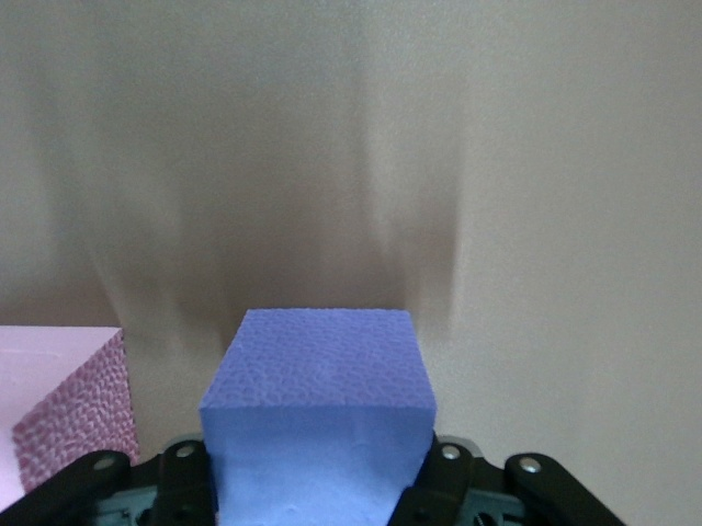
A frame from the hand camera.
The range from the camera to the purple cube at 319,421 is 0.104 m.
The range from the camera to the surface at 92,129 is 0.140 m.
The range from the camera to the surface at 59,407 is 0.123 m.
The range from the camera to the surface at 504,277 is 0.165 m.
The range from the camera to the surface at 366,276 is 0.161 m.
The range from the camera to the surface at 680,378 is 0.184 m.
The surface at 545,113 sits 0.148 m from the camera.
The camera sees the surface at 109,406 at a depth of 0.151 m.
